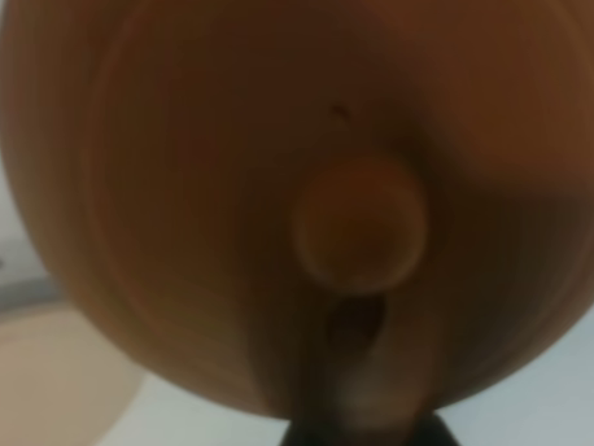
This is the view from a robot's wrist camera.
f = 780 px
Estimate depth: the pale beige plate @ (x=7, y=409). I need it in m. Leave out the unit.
0.258
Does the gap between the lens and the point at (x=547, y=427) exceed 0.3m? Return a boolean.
True
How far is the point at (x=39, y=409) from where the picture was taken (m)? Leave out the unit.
0.270
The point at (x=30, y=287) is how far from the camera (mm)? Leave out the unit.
219
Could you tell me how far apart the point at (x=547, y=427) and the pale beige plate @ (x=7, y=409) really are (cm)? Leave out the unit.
31.6
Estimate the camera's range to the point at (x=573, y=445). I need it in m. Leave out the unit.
0.450
